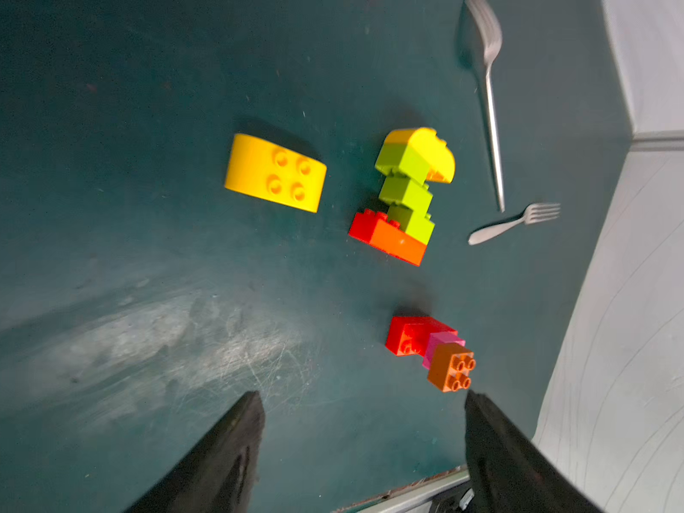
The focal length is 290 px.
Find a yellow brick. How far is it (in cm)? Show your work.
Location: (272, 173)
Endpoints: (229, 160), (322, 185)
Apparent span = √((322 - 229)² + (185 - 160)²) = 96 px
Physical span ≈ 5.9 cm
Distance from the camera = focal length · physical span / apparent span = 290 · 5.9 / 96 = 17.8 cm
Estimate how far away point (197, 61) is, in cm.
15.9
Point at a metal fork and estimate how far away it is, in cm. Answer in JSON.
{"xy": [540, 212], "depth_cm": 45.2}
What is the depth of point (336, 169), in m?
0.224
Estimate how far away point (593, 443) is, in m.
0.604
